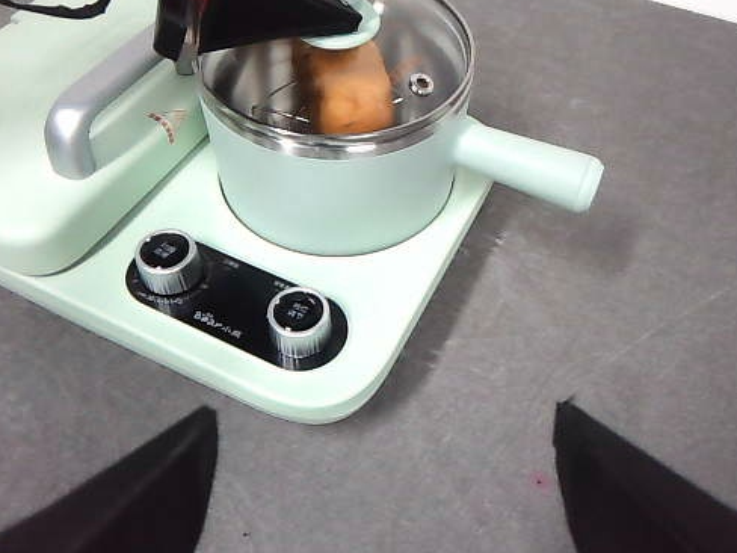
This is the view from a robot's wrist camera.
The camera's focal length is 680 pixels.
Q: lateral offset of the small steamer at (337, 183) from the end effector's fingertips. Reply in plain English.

Estimate: 2.5 centimeters to the left.

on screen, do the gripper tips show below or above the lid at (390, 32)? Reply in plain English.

The gripper tips appear below the lid at (390, 32) in the 2D image.

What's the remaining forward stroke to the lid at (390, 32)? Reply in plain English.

It's 32.1 centimeters.

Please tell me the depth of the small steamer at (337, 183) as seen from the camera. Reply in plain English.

Depth: 35.5 centimeters.

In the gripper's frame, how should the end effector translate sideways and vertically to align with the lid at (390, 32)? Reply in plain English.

It's 0.3 centimeters to the right and 5.4 centimeters up.

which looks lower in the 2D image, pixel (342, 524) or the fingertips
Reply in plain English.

Pixel (342, 524) is lower in the 2D image.

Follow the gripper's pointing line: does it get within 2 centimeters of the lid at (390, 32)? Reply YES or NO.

NO

